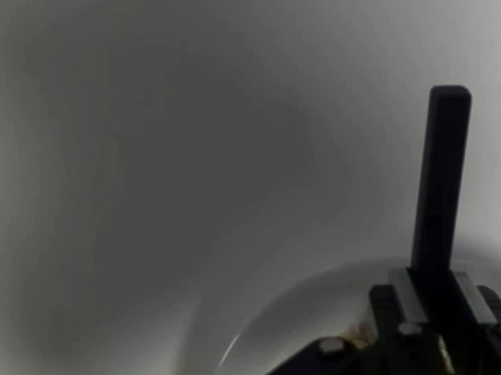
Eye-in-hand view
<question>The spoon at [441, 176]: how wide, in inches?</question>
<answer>0.4 inches</answer>
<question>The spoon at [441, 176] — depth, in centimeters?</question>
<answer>15.6 centimeters</answer>
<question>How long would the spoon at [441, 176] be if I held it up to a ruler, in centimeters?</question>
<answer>5.5 centimeters</answer>
